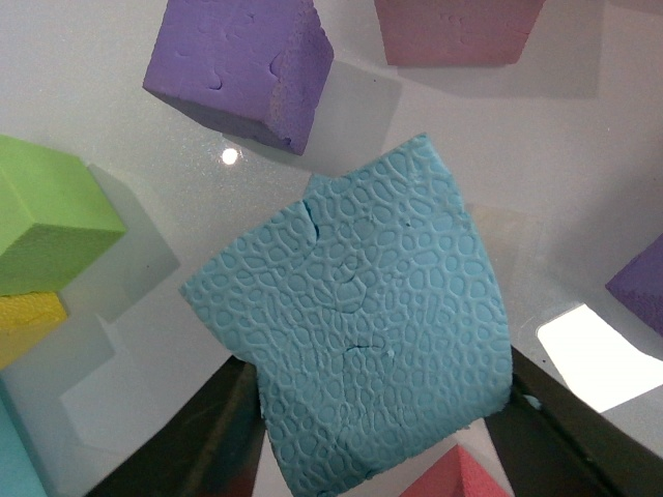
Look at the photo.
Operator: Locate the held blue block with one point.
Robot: x=364, y=331
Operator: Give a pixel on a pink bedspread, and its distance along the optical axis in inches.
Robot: I don't see the pink bedspread anywhere in the frame.
